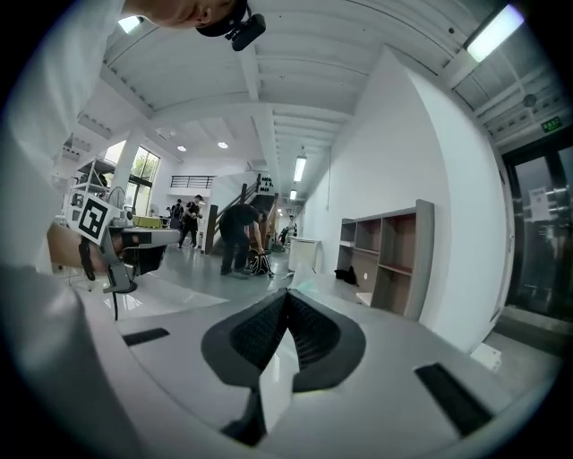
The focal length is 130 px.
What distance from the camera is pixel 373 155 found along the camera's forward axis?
3.331 feet

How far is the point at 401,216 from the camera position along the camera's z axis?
0.62m

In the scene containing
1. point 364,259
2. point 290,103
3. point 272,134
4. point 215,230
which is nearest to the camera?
point 364,259

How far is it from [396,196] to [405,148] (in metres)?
0.33

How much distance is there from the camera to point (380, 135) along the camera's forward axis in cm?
89.8

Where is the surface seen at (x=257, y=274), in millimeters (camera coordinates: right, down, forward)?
(-592, 933, 2394)

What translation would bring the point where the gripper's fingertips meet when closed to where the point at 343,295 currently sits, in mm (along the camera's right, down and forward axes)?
(399, 460, 770)

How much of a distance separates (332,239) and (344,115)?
174.7cm

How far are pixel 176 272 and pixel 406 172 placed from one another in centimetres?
286.0

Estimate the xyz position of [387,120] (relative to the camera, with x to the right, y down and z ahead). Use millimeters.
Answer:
(781, -830, 774)

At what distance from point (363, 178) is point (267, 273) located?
2.19 meters

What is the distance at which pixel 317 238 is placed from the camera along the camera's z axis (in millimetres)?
2953

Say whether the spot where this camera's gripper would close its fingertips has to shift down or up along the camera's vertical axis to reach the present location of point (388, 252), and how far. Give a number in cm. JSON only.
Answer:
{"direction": "down", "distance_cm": 11.3}

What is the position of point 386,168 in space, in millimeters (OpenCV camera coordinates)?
(737, -429, 854)

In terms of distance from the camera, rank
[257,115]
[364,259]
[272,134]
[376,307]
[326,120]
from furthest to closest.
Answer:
[272,134], [326,120], [257,115], [364,259], [376,307]

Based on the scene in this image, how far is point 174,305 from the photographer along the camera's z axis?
1258 millimetres

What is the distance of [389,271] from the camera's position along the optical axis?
2.284 feet

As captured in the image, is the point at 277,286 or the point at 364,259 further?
the point at 277,286

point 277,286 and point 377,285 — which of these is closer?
point 377,285

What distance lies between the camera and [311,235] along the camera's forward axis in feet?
12.15

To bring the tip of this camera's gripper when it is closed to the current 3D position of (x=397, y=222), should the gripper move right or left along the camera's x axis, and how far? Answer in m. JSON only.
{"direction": "right", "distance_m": 0.669}

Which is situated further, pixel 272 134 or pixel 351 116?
pixel 272 134

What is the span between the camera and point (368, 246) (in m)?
0.99

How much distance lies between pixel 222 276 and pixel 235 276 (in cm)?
20.9

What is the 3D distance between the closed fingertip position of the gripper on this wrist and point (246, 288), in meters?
1.95

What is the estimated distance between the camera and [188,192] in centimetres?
567.8

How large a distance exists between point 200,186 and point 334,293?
23.233 ft
